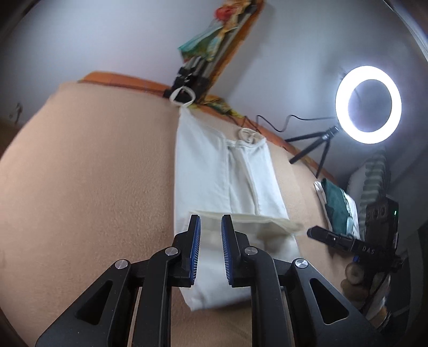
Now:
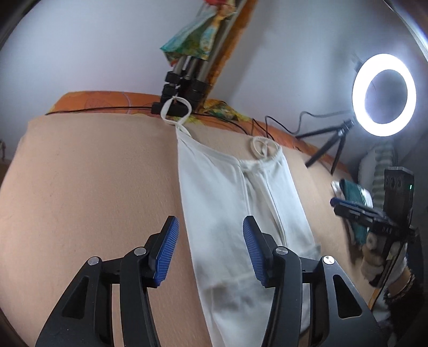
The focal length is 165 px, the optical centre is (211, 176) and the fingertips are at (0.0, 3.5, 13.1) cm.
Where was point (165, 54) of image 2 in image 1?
[180, 53]
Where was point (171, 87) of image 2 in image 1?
[181, 79]
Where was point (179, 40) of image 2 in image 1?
[193, 43]
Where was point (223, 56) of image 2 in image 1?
[224, 61]
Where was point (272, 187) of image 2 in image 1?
[250, 161]
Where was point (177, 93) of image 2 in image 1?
[185, 84]
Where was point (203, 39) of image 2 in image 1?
[210, 45]
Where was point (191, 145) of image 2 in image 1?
[190, 119]
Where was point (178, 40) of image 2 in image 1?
[192, 44]
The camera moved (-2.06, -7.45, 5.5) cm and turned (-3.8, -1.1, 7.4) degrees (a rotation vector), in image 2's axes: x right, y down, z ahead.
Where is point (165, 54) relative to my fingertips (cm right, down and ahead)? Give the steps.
Same point in image 1: (180, 53)
Lens distortion: too large to triangulate
Depth by eye ≈ 19.9 cm
Right of the camera ≈ -7.2 cm
Down from the camera ≈ -19.3 cm
Offset = (right, down, depth) - fingertips = (-7.2, -19.3, 19.9) - (0.0, 3.5, 13.1) = (-7.2, -22.8, 6.8) cm
Would closing now pinch that exact spot? no
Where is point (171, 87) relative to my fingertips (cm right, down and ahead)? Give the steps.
Same point in image 1: (181, 79)
Lens distortion: too large to triangulate
Depth by eye ≈ 25.3 cm
Right of the camera ≈ -6.9 cm
Down from the camera ≈ -15.7 cm
Offset = (right, down, depth) - fingertips = (-6.9, -15.7, 25.3) - (0.0, 3.5, 13.1) = (-6.9, -19.2, 12.2) cm
Would closing now pinch that exact spot? no
